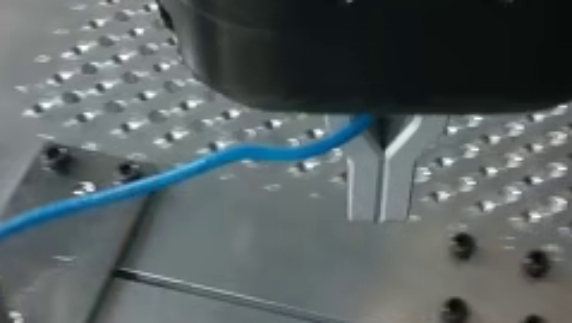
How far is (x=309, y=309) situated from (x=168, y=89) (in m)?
0.13

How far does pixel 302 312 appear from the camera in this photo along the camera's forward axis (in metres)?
0.28

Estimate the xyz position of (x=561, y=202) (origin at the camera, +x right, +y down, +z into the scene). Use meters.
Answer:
(0.121, 0.018, 0.315)

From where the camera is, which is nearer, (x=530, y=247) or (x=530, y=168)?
(x=530, y=247)

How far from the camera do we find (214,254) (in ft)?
0.95

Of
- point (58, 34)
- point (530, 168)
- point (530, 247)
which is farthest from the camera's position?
point (58, 34)

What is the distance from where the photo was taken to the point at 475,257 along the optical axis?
294mm

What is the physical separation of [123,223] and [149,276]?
2.5cm

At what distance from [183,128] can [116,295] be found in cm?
8.7

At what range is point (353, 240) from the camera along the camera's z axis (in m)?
0.30

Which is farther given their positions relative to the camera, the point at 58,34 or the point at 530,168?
the point at 58,34

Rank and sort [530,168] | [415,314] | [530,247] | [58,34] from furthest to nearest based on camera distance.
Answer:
[58,34] > [530,168] > [530,247] > [415,314]

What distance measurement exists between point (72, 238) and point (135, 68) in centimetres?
10.0

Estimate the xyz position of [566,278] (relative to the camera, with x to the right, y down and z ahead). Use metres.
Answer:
(0.114, 0.048, 0.290)

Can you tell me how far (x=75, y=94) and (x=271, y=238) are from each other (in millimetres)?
119

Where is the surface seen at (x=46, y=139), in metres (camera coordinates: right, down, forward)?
(-0.103, -0.009, 0.321)

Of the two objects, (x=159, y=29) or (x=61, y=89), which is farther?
(x=159, y=29)

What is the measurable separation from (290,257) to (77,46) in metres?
0.16

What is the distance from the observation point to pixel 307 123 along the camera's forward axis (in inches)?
13.25

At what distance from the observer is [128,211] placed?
11.58 inches

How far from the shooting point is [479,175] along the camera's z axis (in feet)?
1.06

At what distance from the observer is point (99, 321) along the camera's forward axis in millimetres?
268

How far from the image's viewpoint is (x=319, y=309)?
276 mm
